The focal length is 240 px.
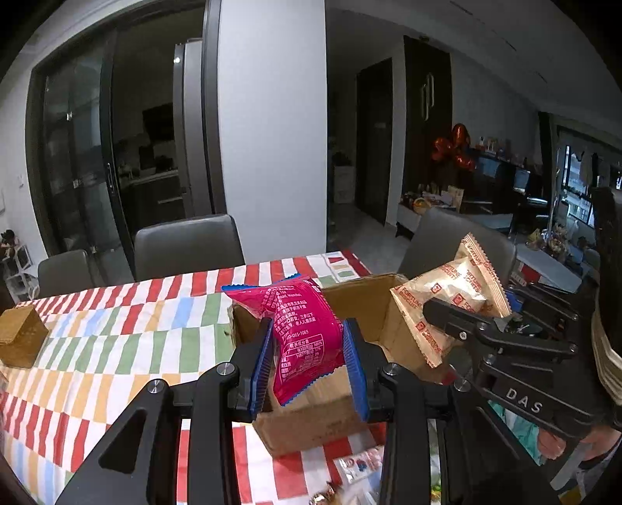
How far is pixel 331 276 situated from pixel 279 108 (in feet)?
3.315

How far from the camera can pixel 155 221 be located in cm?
294.6

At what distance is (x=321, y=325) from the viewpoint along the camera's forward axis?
4.41 inches

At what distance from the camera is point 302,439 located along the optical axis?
20.4 centimetres

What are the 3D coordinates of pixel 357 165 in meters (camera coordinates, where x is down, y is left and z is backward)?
(-1.477, -0.735, -3.310)

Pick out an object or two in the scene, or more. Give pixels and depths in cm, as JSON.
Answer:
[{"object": "pink pack", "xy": [301, 330], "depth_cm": 10.5}]

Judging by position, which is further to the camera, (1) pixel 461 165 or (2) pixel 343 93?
(2) pixel 343 93

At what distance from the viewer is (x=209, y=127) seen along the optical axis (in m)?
1.032

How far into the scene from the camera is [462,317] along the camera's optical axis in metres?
0.115

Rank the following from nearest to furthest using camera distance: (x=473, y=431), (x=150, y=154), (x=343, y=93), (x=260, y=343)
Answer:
(x=473, y=431) → (x=260, y=343) → (x=150, y=154) → (x=343, y=93)

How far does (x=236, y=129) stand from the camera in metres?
1.078

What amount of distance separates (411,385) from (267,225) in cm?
139.2

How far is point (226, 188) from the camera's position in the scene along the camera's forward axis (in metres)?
1.227

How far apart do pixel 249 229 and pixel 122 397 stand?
1199mm

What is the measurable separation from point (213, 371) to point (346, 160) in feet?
12.475

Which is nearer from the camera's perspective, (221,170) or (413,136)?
(221,170)

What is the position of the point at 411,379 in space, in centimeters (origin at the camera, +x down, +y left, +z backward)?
(4.0, -3.6, -7.0)

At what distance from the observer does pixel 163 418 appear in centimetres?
5.3
